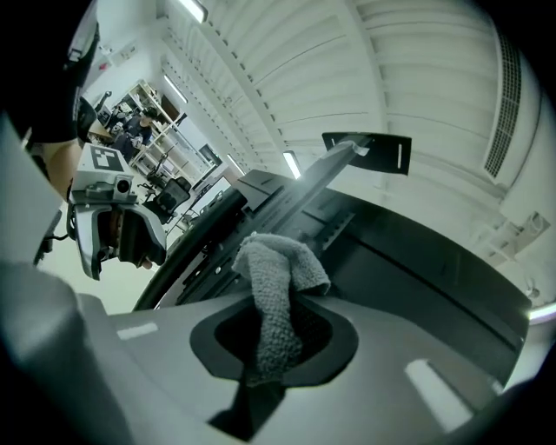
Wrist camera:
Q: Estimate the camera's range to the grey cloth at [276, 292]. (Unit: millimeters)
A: about 83 mm
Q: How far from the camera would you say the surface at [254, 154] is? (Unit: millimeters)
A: about 3530 mm
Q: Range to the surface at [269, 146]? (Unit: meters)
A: about 2.67 m
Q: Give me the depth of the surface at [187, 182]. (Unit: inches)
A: about 86 in
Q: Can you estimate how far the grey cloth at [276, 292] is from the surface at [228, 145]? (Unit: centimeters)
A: about 530 cm
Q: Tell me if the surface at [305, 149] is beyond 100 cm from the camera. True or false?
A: true
